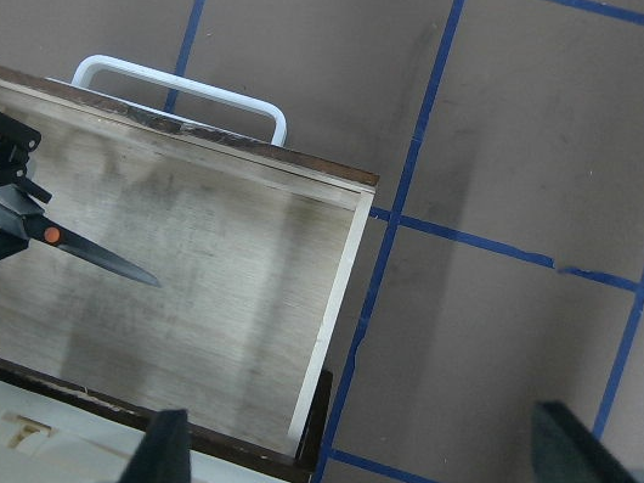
Say the move that gets the fingers lined up with the blade near (40,228). Report lengths in inches.
Answer:
left 8, up 1
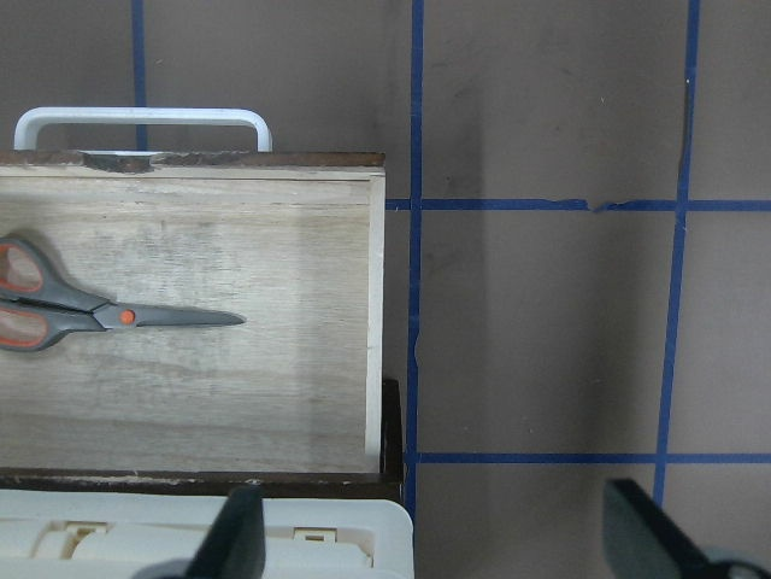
Say the move that gets the fingers lined up with the scissors near (41,308). Report lengths in inches.
Answer:
left 10, up 1
